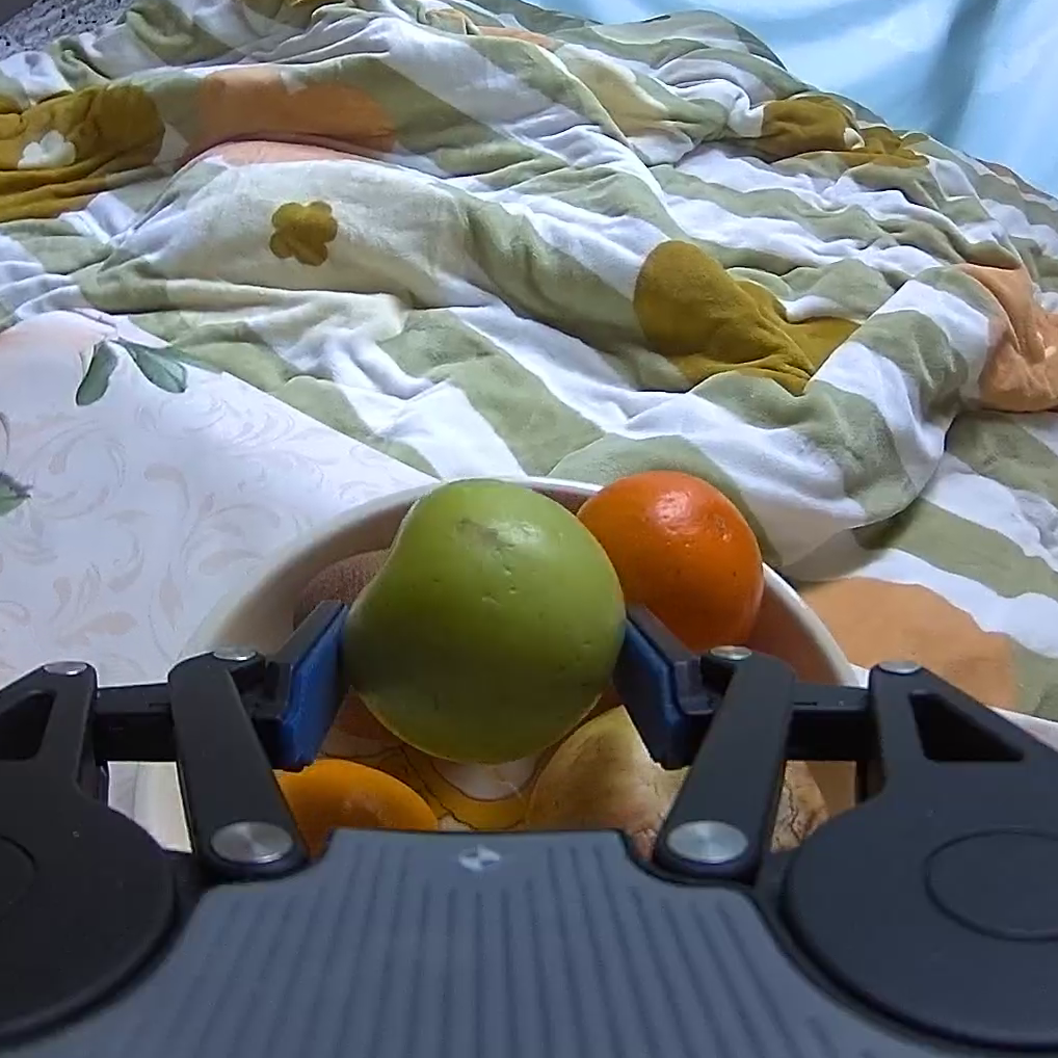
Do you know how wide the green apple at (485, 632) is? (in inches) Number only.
1.5

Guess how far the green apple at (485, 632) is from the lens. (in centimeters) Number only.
10.9

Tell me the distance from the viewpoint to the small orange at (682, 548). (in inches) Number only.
7.3

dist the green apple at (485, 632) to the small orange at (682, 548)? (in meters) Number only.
0.092

